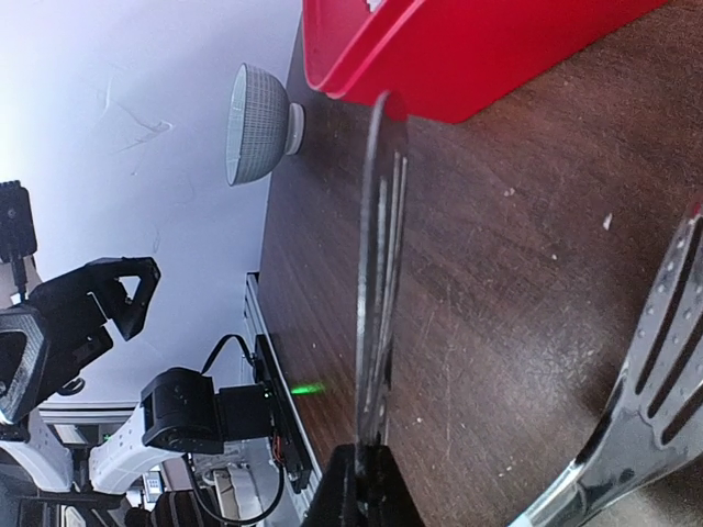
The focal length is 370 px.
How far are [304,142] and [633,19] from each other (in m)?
0.28

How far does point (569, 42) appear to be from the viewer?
0.08 m

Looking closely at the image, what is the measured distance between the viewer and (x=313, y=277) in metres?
0.29

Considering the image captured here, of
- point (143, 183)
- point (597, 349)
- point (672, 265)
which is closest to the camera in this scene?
point (672, 265)

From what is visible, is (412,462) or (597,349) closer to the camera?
(597,349)

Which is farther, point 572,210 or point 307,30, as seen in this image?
point 307,30

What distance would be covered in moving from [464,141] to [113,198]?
0.44 m

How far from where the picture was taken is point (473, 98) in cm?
12.0

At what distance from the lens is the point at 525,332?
115 millimetres

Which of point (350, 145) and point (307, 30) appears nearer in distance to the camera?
point (307, 30)

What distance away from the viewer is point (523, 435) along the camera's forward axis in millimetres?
113

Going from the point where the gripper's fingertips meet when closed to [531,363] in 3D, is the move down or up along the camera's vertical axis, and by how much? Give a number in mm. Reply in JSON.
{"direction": "up", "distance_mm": 20}

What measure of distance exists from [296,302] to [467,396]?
0.22 m

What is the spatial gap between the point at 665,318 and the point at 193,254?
52.0 cm

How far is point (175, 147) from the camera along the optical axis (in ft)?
1.33

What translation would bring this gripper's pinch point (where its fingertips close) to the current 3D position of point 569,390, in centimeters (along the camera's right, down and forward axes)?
(6.4, -1.5, 0.6)

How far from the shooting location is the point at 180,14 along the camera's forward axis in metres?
0.32

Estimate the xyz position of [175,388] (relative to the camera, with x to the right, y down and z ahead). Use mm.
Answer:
(-186, 130, 335)

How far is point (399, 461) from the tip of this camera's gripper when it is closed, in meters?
0.11

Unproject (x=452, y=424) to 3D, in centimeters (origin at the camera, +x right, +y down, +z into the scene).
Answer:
(4.1, 7.1, 14.8)

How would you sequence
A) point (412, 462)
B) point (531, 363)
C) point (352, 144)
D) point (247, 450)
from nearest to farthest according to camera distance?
point (531, 363) → point (412, 462) → point (352, 144) → point (247, 450)

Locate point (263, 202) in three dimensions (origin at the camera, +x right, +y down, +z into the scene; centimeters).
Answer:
(-12.5, -7.8, 48.4)

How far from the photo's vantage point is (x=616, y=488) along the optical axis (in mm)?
77

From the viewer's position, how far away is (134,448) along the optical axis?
0.33m

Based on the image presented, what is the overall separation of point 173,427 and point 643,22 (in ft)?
1.37

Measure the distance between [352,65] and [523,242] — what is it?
7.9 cm

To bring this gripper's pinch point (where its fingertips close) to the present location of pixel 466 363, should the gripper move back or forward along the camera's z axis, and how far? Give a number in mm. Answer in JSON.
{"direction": "forward", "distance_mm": 50}
